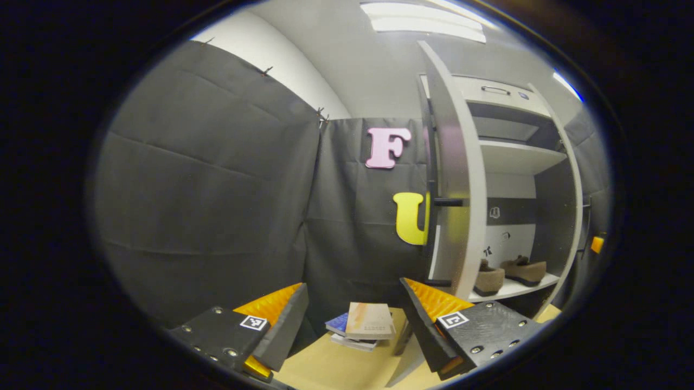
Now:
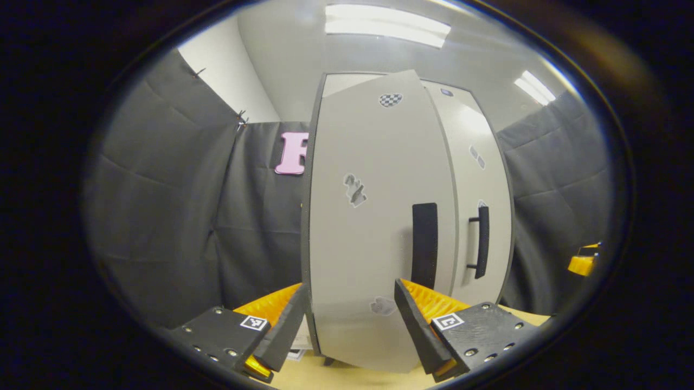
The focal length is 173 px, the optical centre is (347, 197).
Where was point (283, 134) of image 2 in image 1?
[369, 130]
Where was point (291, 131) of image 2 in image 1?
[377, 127]
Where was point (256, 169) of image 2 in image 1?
[346, 163]
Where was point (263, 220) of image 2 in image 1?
[356, 212]
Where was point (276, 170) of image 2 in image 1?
[367, 164]
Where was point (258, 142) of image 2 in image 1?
[345, 137]
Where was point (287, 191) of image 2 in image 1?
[379, 184]
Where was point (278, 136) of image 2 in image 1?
[365, 131]
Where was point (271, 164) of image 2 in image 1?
[361, 159]
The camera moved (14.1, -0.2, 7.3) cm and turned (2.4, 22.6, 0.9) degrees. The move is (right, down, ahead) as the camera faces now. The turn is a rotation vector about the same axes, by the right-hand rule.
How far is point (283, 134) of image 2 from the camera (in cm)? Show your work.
Same point in image 1: (369, 130)
Lens distortion: too large to triangulate
Depth ≈ 115.0 cm
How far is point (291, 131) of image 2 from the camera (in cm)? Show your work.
Same point in image 1: (377, 127)
Lens distortion: too large to triangulate
Depth ≈ 117.6 cm
